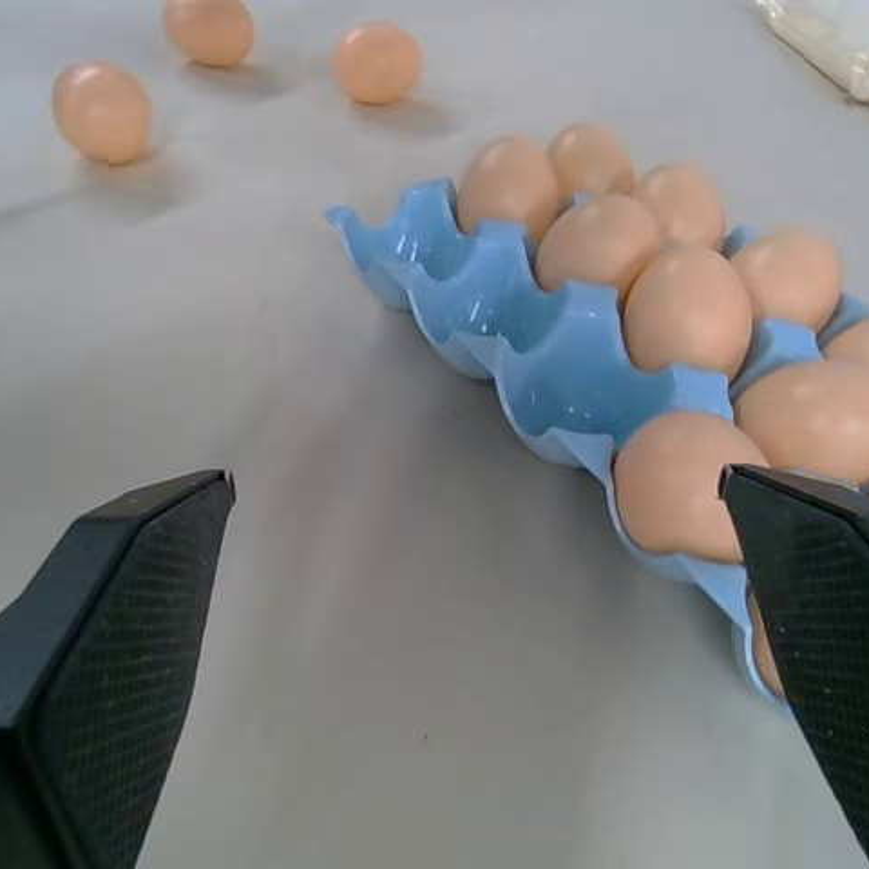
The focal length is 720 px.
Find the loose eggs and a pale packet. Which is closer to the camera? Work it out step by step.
Loose eggs: at (104, 109), depth ≈ 29.1 cm
Pale packet: at (844, 42), depth ≈ 52.3 cm
Depths: 29.1 < 52.3
Closer to the camera: loose eggs
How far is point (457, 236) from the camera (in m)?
0.27
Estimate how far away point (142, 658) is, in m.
0.07
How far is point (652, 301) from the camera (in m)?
0.23
